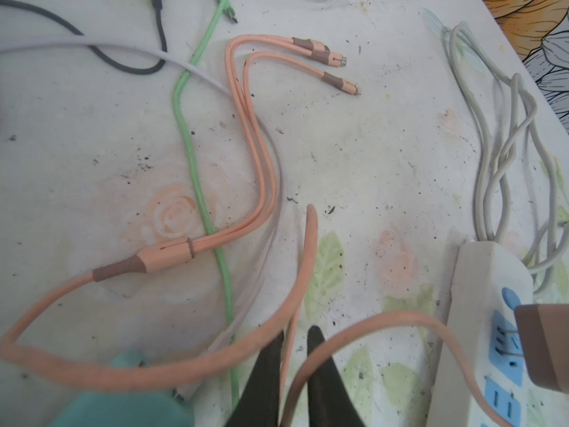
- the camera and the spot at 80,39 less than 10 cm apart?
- nope
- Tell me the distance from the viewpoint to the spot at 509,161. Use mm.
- 247 mm
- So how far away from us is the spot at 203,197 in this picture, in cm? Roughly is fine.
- 14 cm
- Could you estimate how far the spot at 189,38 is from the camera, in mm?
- 163 mm
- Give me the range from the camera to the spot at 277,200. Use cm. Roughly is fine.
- 16 cm
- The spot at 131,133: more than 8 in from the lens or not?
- nope
